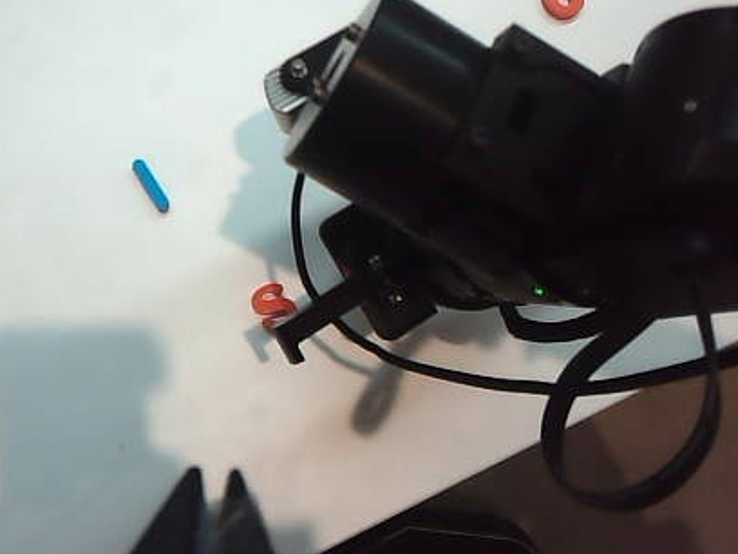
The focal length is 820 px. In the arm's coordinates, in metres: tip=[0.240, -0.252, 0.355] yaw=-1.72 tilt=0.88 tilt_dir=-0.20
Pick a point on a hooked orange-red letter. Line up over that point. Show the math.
Hooked orange-red letter: at (275, 301)
Going straight down, the gripper lands at: (224, 495)
Gap right in the image ≈ 0.020 m
Gap up in the image ≈ 0.093 m
Image right, in the arm's axes = (cos(yaw), sin(yaw)) = (cos(-1.72), sin(-1.72)) = (-0.149, -0.989)
Image up, in the arm's axes = (-sin(yaw), cos(yaw)) = (0.989, -0.149)
Move = gap right * image right + gap up * image up = 0.020 * (-0.149, -0.989) + 0.093 * (0.989, -0.149) = (0.089, -0.034) m
Goal = tip + move = (0.240, -0.252) + (0.089, -0.034) = (0.329, -0.286) m
Distance to move = sqrt(0.089^2 + (-0.034)^2) = 0.095 m
Already lined up (within 0.02 m)? 0.095 >= 0.02, so no
